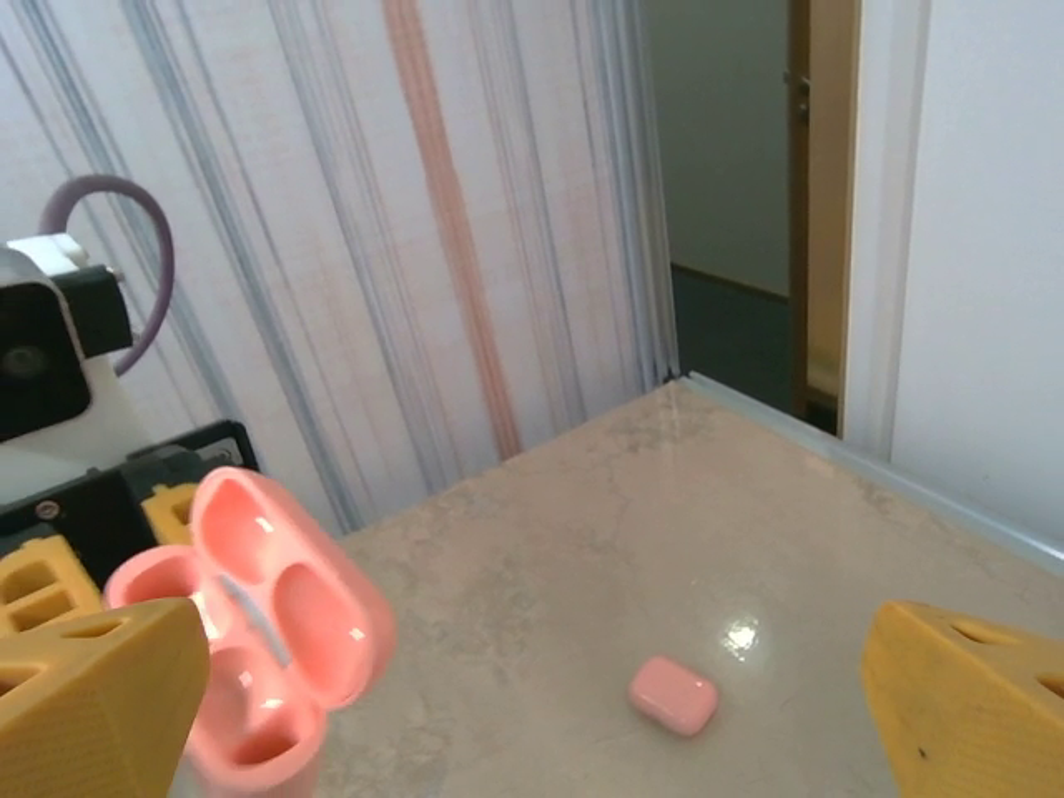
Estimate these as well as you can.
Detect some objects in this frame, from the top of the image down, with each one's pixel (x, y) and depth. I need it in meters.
wooden door: [823, 40]; 0.625 m
striped curtain: [423, 245]; 0.737 m
pink eraser: [680, 699]; 0.463 m

